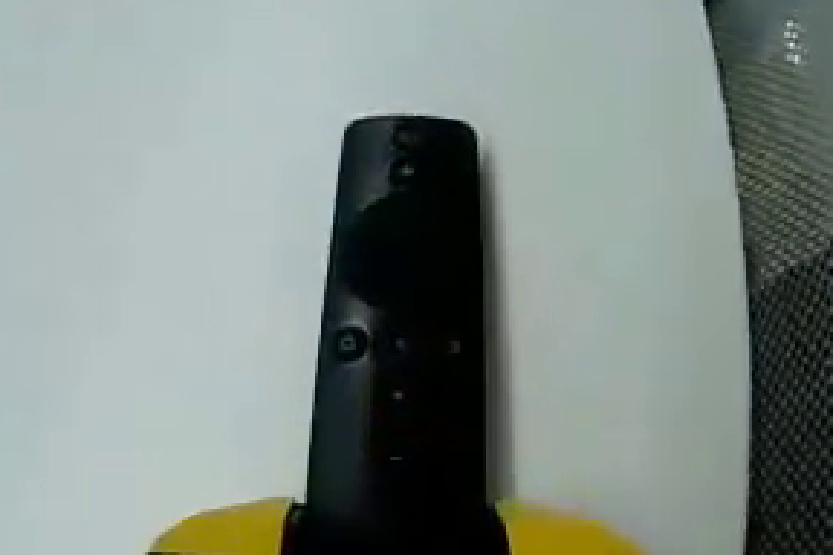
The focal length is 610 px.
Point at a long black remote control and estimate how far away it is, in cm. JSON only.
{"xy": [389, 539], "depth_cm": 9.7}
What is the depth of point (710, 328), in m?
0.146
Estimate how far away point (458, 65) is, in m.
0.201
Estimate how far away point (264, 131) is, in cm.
19.3
